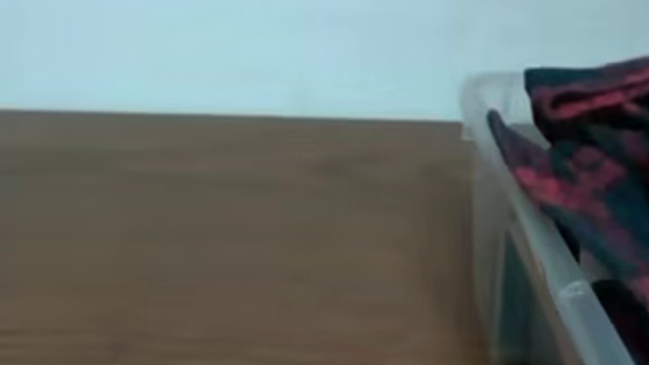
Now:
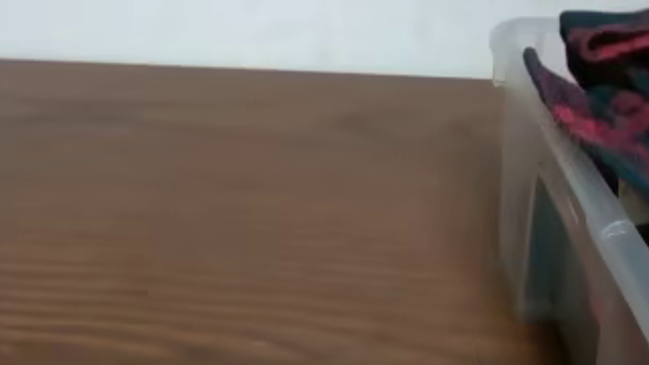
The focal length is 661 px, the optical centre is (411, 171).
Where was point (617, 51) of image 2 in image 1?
[578, 110]
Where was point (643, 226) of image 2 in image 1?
[602, 283]
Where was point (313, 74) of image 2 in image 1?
[290, 119]
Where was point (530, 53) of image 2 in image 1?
[494, 115]
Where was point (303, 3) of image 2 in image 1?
[279, 51]
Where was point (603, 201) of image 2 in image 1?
[561, 262]
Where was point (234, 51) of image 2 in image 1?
[212, 99]
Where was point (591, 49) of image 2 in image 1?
[553, 108]
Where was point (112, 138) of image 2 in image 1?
[90, 190]
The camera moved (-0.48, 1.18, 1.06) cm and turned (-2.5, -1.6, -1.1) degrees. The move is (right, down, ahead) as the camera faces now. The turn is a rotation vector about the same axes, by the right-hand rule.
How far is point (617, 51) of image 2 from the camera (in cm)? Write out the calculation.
Match in image 1: (578, 110)
Lens distortion: small
With the camera's turn undone = (578, 110) rotated by (2.5, 1.6, 1.1) degrees = (600, 84)
Shift in y = 84 - 51 = 33 px
Pixels from centre = 84 - 171 = -87 px
Depth = (focal length · move down - pixels from centre · move ahead) / shift = (661 · 1.18 - (-87) · 1.06) / 33 = (779.98 - (-92.22)) / 33 = 872.2 / 33 = 26.4 cm
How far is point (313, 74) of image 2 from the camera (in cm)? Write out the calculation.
Match in image 1: (290, 119)
Lens distortion: small
With the camera's turn undone = (290, 119) rotated by (2.5, 1.6, 1.1) degrees = (310, 88)
Shift in y = 88 - 74 = 14 px
Pixels from centre = 88 - 171 = -83 px
Depth = (focal length · move down - pixels from centre · move ahead) / shift = (661 · 1.18 - (-83) · 1.06) / 14 = (779.98 - (-87.98)) / 14 = 867.96 / 14 = 62.0 cm
